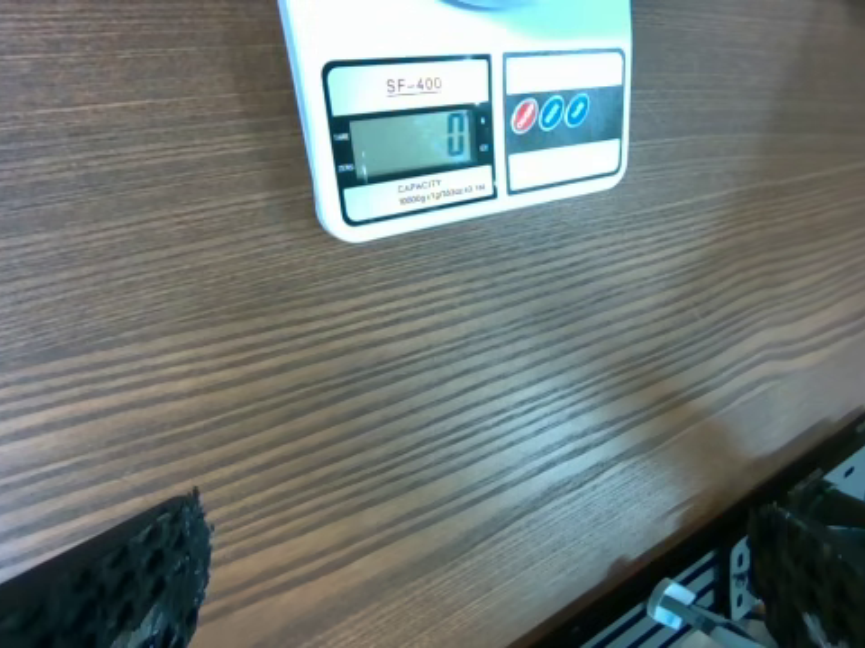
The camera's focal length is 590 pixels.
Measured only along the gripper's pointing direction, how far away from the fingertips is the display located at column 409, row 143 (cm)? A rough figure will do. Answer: 15
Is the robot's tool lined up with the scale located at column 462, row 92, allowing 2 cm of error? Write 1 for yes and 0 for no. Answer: 0
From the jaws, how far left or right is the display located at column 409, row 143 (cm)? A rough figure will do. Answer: left by 3
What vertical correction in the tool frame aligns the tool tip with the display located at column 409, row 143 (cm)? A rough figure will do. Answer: up by 4
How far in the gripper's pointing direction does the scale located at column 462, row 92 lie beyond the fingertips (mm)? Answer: 164
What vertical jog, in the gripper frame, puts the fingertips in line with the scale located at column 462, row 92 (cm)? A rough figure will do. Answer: up by 5
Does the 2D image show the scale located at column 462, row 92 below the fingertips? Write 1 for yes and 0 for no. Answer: 0
